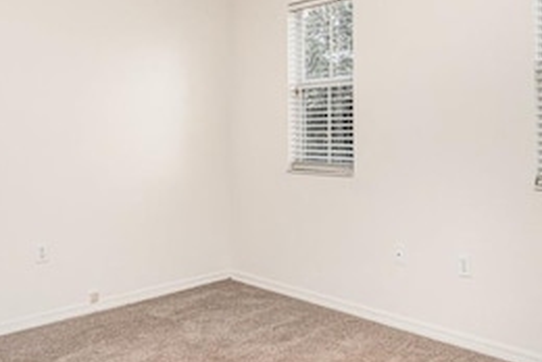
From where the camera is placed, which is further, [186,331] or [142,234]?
[142,234]

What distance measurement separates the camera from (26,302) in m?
3.82

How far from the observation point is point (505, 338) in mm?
3233

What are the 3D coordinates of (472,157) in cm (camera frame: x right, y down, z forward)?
(119, -15, 330)

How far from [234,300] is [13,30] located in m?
2.49

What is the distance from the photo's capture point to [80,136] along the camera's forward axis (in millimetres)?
4012

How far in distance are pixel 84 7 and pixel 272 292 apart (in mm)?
2615

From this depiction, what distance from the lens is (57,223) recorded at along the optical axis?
3927 mm

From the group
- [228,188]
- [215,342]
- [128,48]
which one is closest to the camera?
[215,342]

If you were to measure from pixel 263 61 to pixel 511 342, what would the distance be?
276 centimetres

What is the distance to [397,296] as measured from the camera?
3.78m

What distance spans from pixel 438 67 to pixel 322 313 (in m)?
1.90

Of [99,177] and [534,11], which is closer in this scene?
[534,11]

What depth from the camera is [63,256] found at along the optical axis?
3.97 meters

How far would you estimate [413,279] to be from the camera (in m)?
3.67

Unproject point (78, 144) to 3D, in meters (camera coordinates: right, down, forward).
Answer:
(-1.38, -0.28, 4.00)

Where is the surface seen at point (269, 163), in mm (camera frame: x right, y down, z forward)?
(-7, -165, 4636)

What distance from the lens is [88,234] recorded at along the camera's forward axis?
13.4ft

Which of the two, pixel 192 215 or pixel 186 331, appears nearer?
pixel 186 331

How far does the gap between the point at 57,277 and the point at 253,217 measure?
1626 mm

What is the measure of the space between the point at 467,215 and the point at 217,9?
9.14ft

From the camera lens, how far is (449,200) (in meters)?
3.44

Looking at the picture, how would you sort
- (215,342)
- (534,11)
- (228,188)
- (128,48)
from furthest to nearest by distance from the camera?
(228,188) > (128,48) > (215,342) > (534,11)
